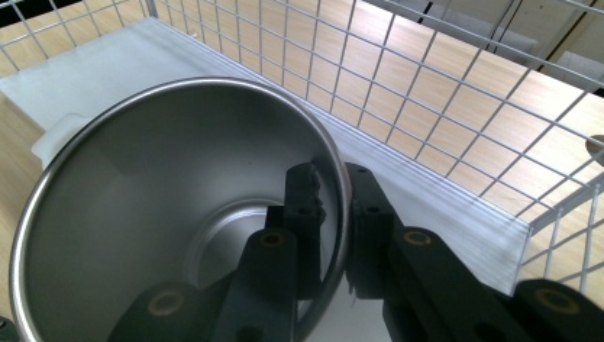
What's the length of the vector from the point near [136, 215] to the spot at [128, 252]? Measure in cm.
Roughly 1.8 centimetres.
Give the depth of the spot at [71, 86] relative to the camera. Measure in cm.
26.7 centimetres or so.
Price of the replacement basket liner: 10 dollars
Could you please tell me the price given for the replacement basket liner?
10 dollars
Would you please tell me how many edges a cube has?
A cube has twelve edges.
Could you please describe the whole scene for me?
A black gripper is holding the rim of a round, shiny metal container that looks like a bowl. The container is in a wire basket with a pale, flat liner at the bottom. A light wood-coloured surface can be seen through the wires.
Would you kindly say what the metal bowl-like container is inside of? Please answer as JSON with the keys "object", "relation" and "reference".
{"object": "metal bowl-like container", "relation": "in", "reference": "wire basket"}
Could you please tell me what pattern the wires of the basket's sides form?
A grid of rectangular openings
